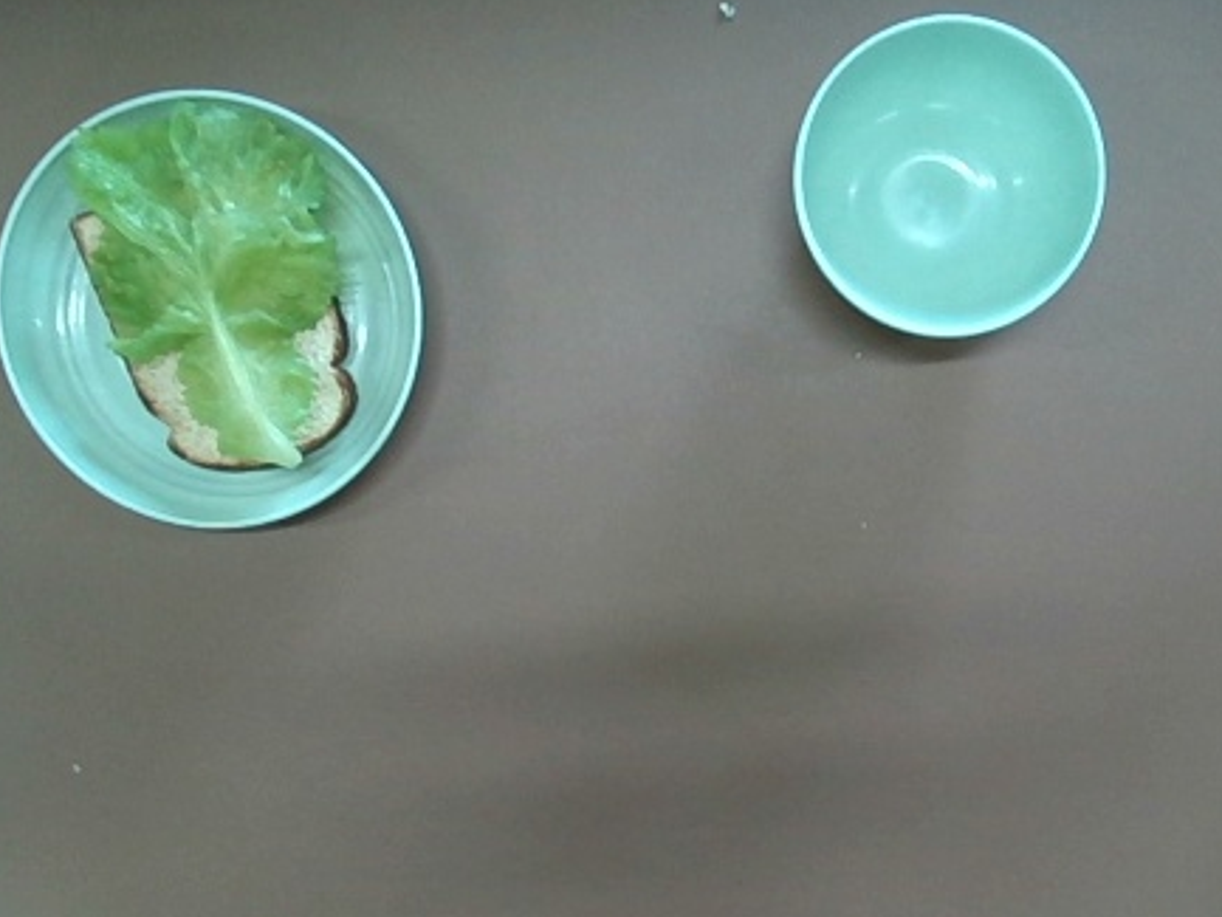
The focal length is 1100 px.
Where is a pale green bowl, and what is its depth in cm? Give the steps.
Pixel: (952, 145)
Endpoints: (794, 176), (1104, 176)
Apparent size = 1104 - 794 = 310 px
True size ≈ 13.4 cm
Distance from the camera = focal length × true size / apparent size = 1100 × 13.4 / 310 = 47.5 cm
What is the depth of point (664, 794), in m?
0.56
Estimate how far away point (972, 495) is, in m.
0.54
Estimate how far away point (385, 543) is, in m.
0.54
